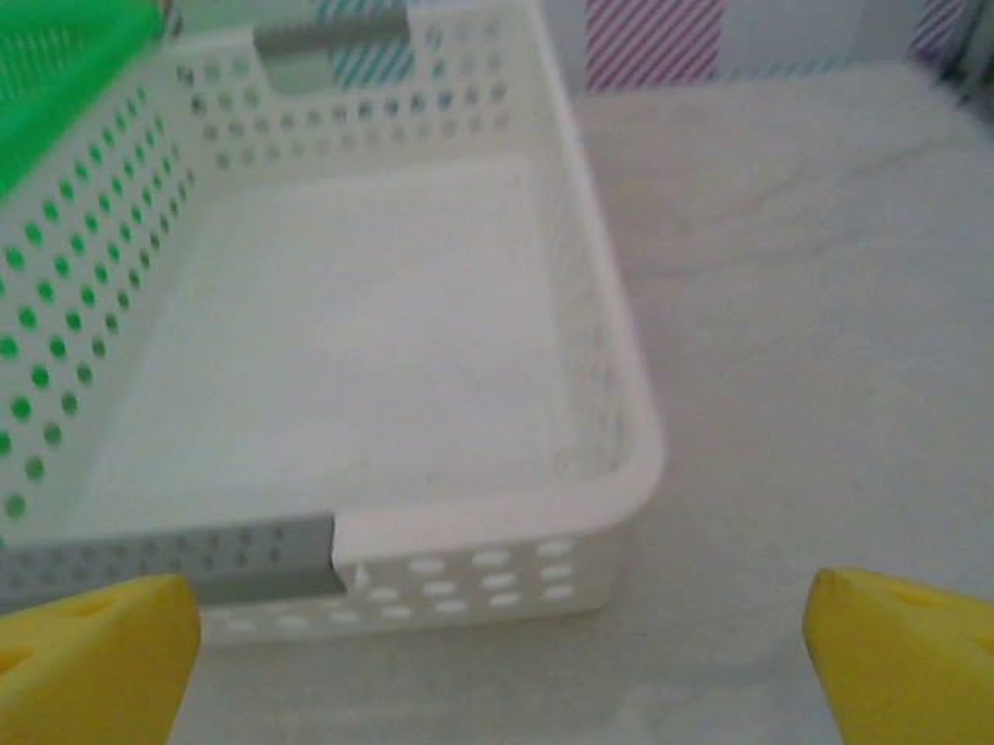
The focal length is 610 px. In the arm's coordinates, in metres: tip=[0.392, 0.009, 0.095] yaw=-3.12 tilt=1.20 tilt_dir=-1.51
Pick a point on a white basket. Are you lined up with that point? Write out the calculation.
White basket: pixel (620, 388)
Going straight down, the gripper lands at: (536, 739)
Gap right in the image ≈ 0.026 m
Gap up in the image ≈ 0.051 m
Image right, in the arm's axes = (cos(yaw), sin(yaw)) = (cos(-3.12), sin(-3.12)) = (-1.000, -0.022)
Image up, in the arm's axes = (-sin(yaw), cos(yaw)) = (0.022, -1.000)
Move = gap right × image right + gap up × image up = 0.026 × (-1.000, -0.022) + 0.051 × (0.022, -1.000) = (-0.025, -0.052) m
Goal = tip + move = (0.392, 0.009) + (-0.025, -0.052) = (0.367, -0.043) m
Length of the move = √((-0.025)² + (-0.052)²) = 0.058 m
Lined up (within 0.02 m)? 0.058 ≥ 0.02, so no
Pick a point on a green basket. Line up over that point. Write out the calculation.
Green basket: pixel (62, 47)
Going straight down, the gripper lands at: (536, 739)
Gap right in the image ≈ -0.253 m
Gap up in the image ≈ 0.344 m
Image right, in the arm's axes = (cos(yaw), sin(yaw)) = (cos(-3.12), sin(-3.12)) = (-1.000, -0.022)
Image up, in the arm's axes = (-sin(yaw), cos(yaw)) = (0.022, -1.000)
Move = gap right × image right + gap up × image up = -0.253 × (-1.000, -0.022) + 0.344 × (0.022, -1.000) = (0.261, -0.338) m
Goal = tip + move = (0.392, 0.009) + (0.261, -0.338) = (0.653, -0.329) m
Length of the move = √(0.261² + (-0.338)²) = 0.427 m
Lined up already (within 0.02 m)? 0.427 ≥ 0.02, so no
